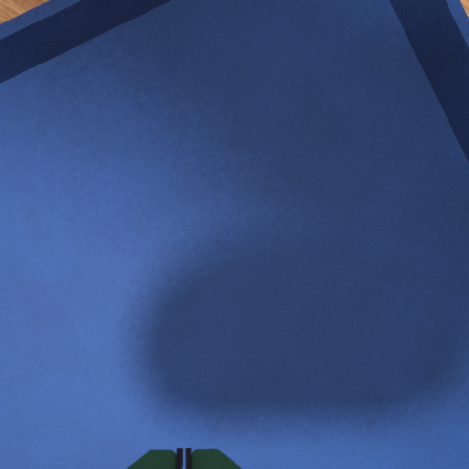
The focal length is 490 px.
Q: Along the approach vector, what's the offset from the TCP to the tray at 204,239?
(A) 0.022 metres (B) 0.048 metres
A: (B) 0.048 metres
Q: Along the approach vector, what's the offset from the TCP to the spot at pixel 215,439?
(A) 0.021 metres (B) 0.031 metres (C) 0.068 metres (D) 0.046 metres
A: (D) 0.046 metres
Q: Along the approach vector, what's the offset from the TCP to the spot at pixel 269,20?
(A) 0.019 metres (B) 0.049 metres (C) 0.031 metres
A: (B) 0.049 metres
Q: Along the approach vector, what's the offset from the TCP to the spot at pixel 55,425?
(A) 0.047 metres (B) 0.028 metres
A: (A) 0.047 metres
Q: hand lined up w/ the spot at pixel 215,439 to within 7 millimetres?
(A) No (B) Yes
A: (A) No
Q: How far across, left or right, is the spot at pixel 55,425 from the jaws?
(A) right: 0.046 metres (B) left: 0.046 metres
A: (B) left: 0.046 metres
